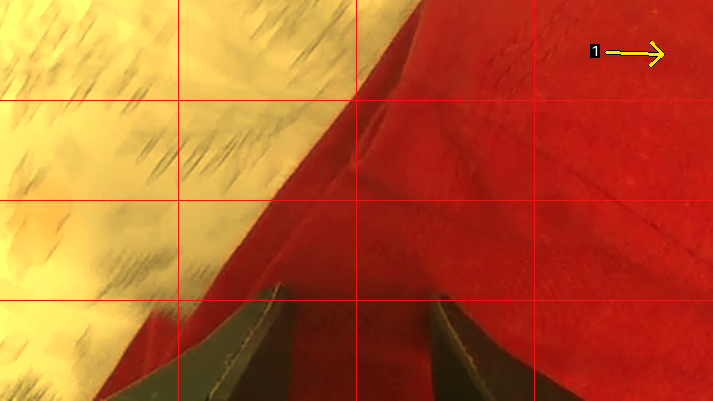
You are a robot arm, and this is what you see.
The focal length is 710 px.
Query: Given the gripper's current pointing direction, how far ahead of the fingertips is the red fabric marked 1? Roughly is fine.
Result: about 16 millimeters
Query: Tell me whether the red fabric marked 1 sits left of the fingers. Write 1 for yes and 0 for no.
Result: 0
